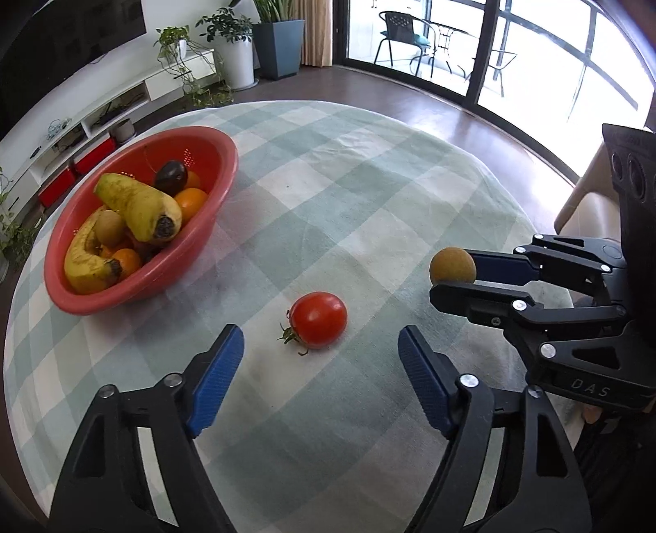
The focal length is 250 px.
Input: From this vantage point, how far off is pixel column 209, row 89?
Output: 1.58m
Input: Locate a tomato and estimate the distance from the camera (m). If something is missing from the image, reply missing.
Output: column 317, row 319, 0.14m
Input: i need the depth for pixel column 200, row 98
Output: 1.49m
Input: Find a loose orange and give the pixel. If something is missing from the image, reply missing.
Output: missing
